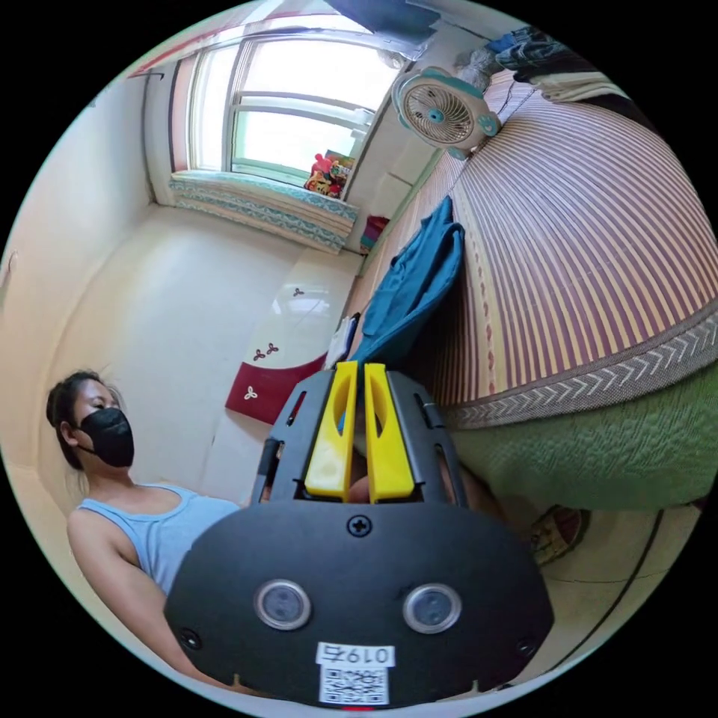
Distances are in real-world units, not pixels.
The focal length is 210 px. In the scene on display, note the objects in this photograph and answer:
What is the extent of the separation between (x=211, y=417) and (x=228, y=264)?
7.481ft

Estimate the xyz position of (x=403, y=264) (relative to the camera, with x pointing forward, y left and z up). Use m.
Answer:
(1.071, -0.237, 0.548)

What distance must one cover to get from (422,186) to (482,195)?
1683mm

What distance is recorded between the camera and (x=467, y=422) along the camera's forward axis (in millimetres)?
349

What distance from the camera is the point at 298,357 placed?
2509mm

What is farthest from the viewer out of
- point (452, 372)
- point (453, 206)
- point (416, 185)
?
point (416, 185)

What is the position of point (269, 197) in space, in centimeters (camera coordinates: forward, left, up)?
(244.2, 139.9, 254.2)

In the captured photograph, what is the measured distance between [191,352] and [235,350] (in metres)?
0.620

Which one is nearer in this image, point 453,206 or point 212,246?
point 453,206

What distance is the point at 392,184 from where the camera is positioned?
7.143 feet

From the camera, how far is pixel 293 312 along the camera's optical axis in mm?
2744

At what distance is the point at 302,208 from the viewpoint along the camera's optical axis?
257.3 cm

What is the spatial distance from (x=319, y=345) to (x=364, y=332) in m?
1.444

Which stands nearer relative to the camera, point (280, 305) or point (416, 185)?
point (416, 185)

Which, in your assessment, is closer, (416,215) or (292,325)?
(416,215)

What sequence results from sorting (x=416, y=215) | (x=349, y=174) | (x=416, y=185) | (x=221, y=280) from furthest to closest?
(x=221, y=280)
(x=349, y=174)
(x=416, y=185)
(x=416, y=215)

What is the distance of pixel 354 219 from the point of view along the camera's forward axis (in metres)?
2.678

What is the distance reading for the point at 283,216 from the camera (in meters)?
2.729

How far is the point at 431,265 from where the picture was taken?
69.1 cm

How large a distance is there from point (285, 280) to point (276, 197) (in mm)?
1345

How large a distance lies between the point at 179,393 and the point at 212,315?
3.645 ft

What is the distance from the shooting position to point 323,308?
2872 mm

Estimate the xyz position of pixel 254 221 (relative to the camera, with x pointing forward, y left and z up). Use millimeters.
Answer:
(2826, 1813, 2435)
